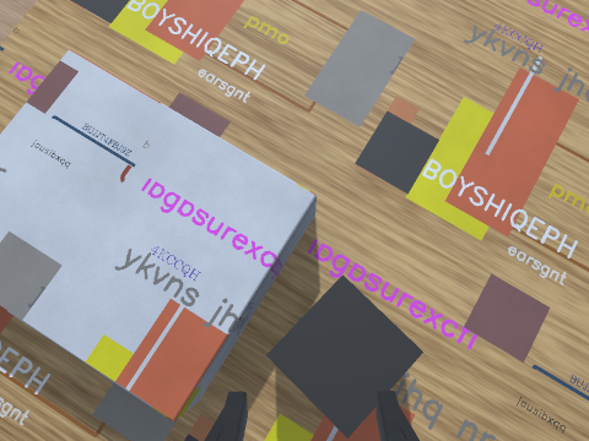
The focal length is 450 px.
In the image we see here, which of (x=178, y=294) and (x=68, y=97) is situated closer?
(x=178, y=294)

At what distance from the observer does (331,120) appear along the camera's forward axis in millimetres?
314

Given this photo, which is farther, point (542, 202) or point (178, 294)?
point (542, 202)

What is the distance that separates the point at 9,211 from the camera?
0.828ft

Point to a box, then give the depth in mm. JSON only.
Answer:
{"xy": [122, 233], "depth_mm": 248}

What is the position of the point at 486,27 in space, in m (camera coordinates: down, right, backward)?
(-0.142, 0.142, -0.325)

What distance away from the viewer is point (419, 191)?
30.1 centimetres

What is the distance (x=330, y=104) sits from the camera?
1.038 ft

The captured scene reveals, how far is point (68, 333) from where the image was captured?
0.781 feet

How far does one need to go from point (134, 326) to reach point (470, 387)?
0.662ft

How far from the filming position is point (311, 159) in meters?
0.308

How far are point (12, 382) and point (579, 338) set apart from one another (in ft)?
1.164

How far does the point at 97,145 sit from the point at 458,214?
8.92 inches

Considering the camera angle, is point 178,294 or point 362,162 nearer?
point 178,294

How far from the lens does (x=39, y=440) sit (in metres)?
0.278

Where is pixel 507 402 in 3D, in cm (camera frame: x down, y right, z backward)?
(11.3, 13.2, -27.2)

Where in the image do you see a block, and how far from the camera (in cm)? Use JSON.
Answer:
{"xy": [344, 355], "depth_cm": 22.7}

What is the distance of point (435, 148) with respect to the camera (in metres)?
0.307

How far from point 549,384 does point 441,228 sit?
0.117 metres
